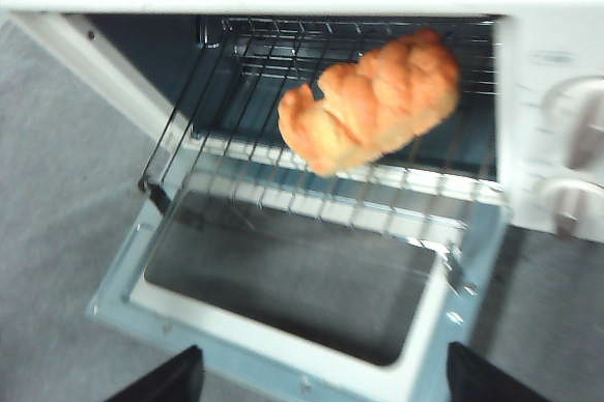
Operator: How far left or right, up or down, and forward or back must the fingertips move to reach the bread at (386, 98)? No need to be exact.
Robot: 35 millimetres to the right, 55 millimetres up, 166 millimetres forward.
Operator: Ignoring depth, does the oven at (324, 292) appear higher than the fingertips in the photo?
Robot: Yes.
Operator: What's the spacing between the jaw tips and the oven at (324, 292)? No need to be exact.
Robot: 239 millimetres.
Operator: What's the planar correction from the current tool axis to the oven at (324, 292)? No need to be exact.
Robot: 2 millimetres to the right, 92 millimetres down.
